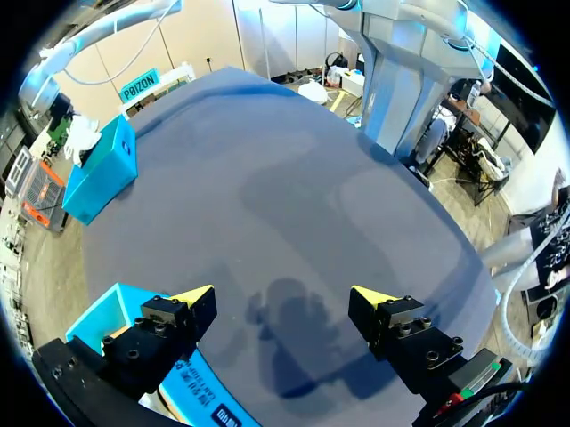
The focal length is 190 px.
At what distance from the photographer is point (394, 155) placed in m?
0.80

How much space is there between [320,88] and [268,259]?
206.3 centimetres

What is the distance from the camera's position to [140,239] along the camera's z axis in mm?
366

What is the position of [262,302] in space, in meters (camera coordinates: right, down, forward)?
(-0.037, 0.146, 0.303)

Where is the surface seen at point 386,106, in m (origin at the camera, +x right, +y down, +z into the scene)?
(0.422, -0.460, 0.591)

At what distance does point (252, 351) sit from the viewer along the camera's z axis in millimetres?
262

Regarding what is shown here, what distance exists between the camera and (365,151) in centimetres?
44.7

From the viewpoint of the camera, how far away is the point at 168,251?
13.83 inches

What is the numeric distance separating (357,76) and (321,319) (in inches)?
105.84

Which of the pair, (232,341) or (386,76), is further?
(386,76)

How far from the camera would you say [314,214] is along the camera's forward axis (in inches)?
14.68

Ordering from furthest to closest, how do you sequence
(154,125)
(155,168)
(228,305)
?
(154,125) → (155,168) → (228,305)

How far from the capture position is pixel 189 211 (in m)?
0.39

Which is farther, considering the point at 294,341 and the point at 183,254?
the point at 183,254

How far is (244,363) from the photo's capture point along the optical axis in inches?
9.89

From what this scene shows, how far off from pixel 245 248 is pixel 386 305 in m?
0.30

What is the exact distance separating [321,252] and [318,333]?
0.486ft

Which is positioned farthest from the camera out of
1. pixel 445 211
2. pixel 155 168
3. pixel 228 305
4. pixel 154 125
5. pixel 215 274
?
pixel 154 125

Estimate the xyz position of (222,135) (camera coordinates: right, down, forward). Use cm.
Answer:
(-18.3, -24.6, 50.6)

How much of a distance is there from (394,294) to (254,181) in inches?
14.97

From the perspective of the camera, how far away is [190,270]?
1.088ft

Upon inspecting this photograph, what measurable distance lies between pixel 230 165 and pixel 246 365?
442mm

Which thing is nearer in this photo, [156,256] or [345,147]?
[156,256]
